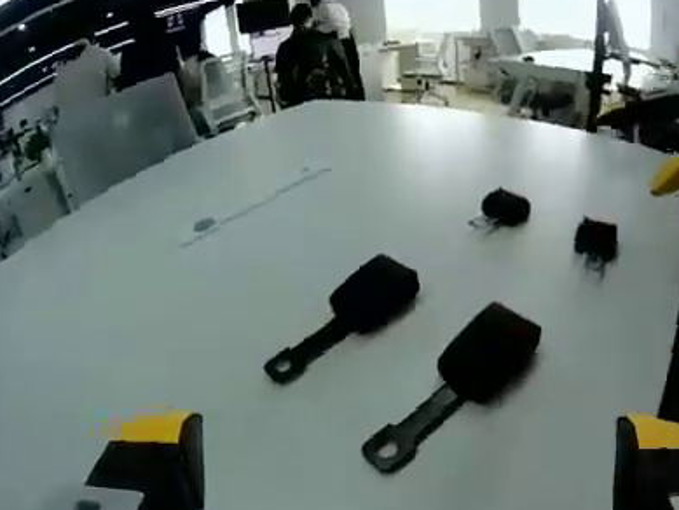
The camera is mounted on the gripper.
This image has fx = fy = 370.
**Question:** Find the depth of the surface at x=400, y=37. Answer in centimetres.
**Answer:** Approx. 476.2 cm

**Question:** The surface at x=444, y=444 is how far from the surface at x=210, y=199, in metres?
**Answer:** Approx. 0.586 m

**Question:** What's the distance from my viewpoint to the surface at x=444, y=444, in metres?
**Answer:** Approx. 0.222 m

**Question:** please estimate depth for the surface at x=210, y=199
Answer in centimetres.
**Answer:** Approx. 66.1 cm

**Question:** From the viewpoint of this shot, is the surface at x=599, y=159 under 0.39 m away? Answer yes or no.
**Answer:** No

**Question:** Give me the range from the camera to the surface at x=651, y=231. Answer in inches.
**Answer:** Approx. 14.1 in

